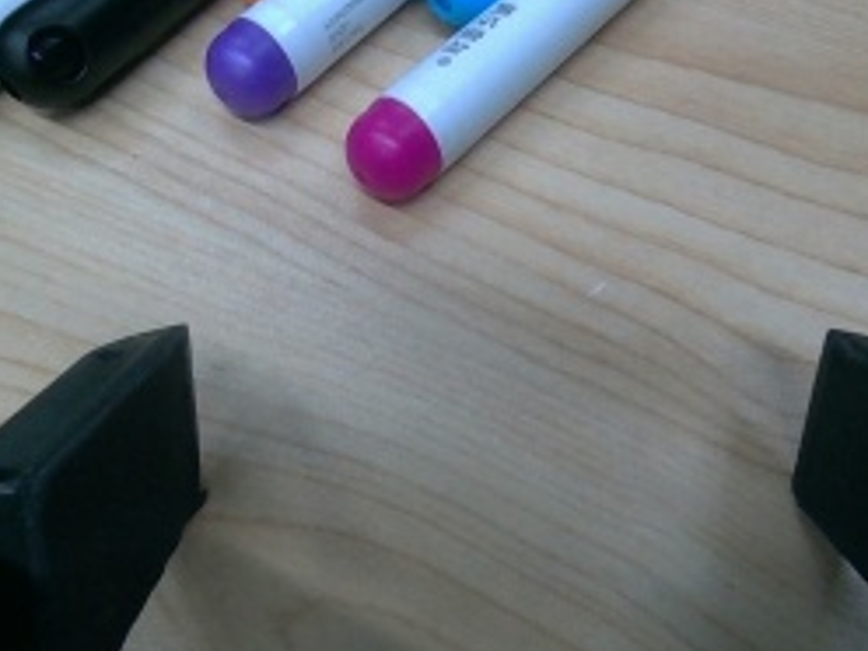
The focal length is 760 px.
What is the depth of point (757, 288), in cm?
11.6
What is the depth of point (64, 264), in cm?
11.9
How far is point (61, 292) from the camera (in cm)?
11.7
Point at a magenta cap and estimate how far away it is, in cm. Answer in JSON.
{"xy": [393, 155], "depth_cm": 11.4}
